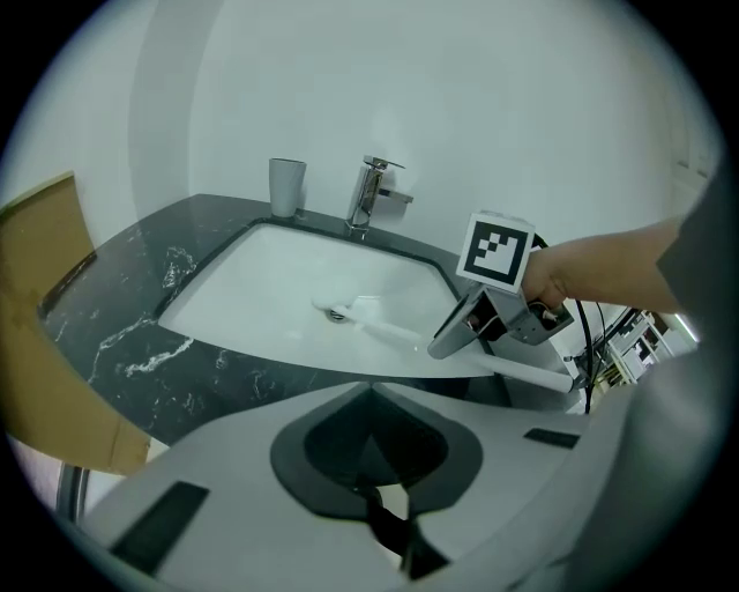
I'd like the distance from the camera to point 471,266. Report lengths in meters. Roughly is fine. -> Somewhere near 0.15 meters.
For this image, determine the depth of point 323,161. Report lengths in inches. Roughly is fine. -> About 15 inches.
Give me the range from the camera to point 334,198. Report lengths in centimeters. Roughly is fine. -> Roughly 46 centimeters.
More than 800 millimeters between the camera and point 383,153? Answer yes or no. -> No
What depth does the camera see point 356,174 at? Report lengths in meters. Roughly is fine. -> Its depth is about 0.42 meters.
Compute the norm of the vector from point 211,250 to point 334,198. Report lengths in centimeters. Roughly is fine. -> roughly 35 centimeters
